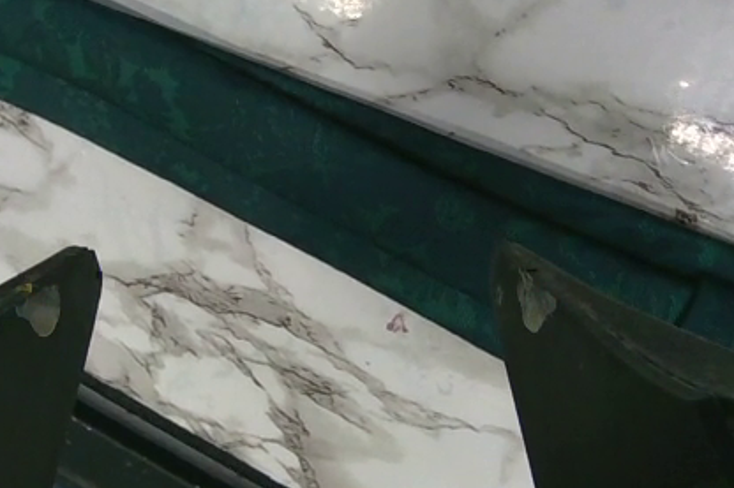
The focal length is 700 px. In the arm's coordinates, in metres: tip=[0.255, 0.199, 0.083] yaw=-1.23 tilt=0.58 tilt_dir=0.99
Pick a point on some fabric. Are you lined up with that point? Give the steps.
Fabric: at (406, 208)
Where the gripper would land: (373, 158)
Error right in the picture ≈ 0.010 m
Error up in the picture ≈ -0.013 m
Picture right, in the arm's axes = (cos(yaw), sin(yaw)) = (cos(-1.23), sin(-1.23)) = (0.334, -0.942)
Picture up, in the arm's axes = (-sin(yaw), cos(yaw)) = (0.942, 0.334)
Move = error right × picture right + error up × picture up = 0.010 × (0.334, -0.942) + (-0.013) × (0.942, 0.334) = (-0.009, -0.014) m
Target = tip + move = (0.255, 0.199) + (-0.009, -0.014) = (0.246, 0.185) m
Distance to move = √((-0.009)² + (-0.014)²) = 0.017 m
Lined up (within 0.02 m)? 0.017 < 0.02, so yes
